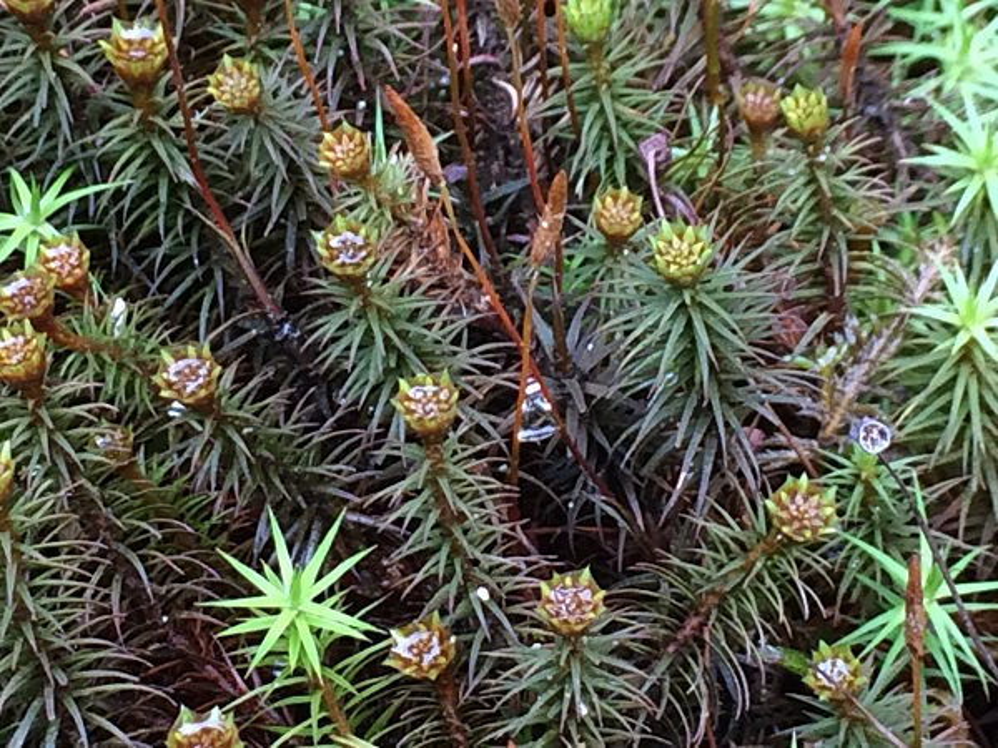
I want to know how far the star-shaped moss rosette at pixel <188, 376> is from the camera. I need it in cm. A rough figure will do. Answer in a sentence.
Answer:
The camera sees the star-shaped moss rosette at pixel <188, 376> at a depth of 16 centimetres.
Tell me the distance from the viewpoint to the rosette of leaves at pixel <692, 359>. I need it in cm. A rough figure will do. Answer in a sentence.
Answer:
The rosette of leaves at pixel <692, 359> is at a depth of 16 centimetres.
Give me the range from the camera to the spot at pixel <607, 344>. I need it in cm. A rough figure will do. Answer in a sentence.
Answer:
The depth of the spot at pixel <607, 344> is 17 centimetres.
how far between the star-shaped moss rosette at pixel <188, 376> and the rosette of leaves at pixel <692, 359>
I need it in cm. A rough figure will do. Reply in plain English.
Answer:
Straight-line distance, the star-shaped moss rosette at pixel <188, 376> to the rosette of leaves at pixel <692, 359>: 4 centimetres.
